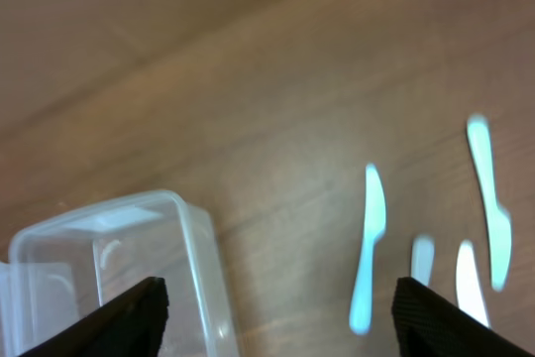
Work out how far the gripper fingertips are from the pale blue handle seen at 362,294.

Approximately 27.6cm.

Work out how far the gripper fingertips are from the white plastic utensil seen at 374,218.

Approximately 27.8cm.

Work out how far the gripper fingertips are from the pale blue knife seen at 498,217.

Approximately 32.6cm.

